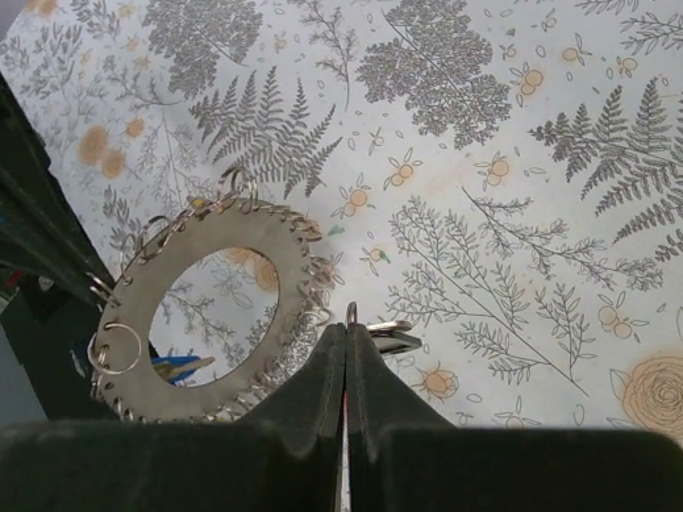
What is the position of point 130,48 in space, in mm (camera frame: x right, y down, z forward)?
(-204, -201, 506)

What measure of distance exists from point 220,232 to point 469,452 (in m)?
0.225

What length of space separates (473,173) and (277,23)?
0.718ft

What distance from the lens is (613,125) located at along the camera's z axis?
0.288m

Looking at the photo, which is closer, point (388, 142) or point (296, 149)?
point (388, 142)

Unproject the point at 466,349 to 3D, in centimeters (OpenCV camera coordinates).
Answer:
(7.3, 5.4, 29.8)

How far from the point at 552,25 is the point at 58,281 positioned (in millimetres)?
309

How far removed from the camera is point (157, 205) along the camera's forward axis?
1.446 ft

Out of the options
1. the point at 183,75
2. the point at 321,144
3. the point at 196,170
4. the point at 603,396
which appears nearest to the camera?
the point at 603,396

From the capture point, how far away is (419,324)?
31.4cm

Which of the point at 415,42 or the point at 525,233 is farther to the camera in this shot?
the point at 415,42

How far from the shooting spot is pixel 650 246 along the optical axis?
0.266 metres

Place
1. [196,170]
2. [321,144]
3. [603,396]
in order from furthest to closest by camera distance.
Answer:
[196,170], [321,144], [603,396]

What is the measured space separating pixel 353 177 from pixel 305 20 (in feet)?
0.478

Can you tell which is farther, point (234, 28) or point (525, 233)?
point (234, 28)

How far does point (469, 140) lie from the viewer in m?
0.326

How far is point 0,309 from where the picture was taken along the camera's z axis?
512 millimetres

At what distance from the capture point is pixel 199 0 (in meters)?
0.475

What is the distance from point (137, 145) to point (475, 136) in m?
0.305

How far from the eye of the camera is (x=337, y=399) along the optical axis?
0.090 m

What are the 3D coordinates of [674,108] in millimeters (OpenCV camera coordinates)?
(180, -80, 276)

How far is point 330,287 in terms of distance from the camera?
1.140 ft

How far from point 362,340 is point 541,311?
0.630ft
